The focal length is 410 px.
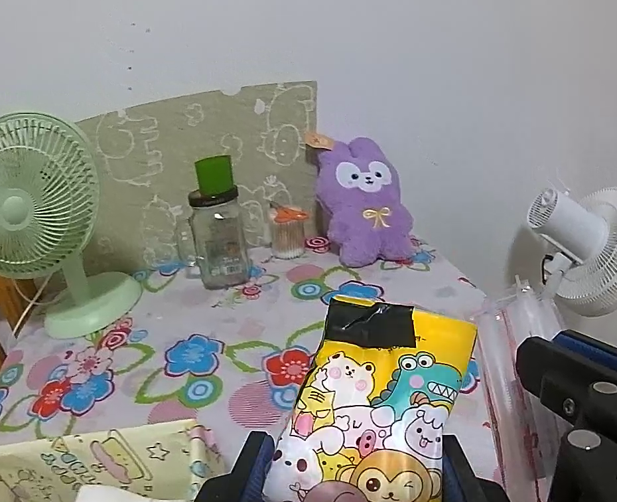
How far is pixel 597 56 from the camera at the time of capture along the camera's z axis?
713mm

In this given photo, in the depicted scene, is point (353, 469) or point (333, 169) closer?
point (353, 469)

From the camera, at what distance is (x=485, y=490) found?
7.4 cm

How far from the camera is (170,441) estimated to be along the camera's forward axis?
223 millimetres

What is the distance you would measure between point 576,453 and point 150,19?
2.342 feet

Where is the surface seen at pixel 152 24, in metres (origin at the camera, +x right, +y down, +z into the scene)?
(-0.252, -0.375, 0.552)

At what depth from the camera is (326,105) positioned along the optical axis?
0.672 meters

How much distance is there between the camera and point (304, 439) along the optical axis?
10.5 cm

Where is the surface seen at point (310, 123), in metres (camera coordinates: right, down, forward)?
(0.001, -0.219, 0.679)

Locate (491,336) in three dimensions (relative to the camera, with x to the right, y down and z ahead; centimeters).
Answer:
(7.0, 3.1, 14.3)

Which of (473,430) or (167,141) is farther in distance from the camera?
(167,141)

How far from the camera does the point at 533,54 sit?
695 millimetres

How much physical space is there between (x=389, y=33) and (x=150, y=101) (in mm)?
412

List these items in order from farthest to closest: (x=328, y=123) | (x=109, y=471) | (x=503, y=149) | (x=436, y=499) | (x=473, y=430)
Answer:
1. (x=503, y=149)
2. (x=328, y=123)
3. (x=473, y=430)
4. (x=109, y=471)
5. (x=436, y=499)

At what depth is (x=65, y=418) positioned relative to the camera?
1.197 feet

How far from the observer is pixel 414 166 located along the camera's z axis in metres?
0.748

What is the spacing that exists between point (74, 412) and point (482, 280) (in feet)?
2.786

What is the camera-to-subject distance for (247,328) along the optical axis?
0.493 meters

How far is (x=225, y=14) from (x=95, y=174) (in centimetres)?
33.5

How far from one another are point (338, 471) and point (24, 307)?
74.5 centimetres

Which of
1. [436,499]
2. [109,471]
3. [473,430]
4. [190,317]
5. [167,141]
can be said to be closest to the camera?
[436,499]

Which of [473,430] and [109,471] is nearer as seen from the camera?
[109,471]

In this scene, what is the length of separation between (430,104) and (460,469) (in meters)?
0.729
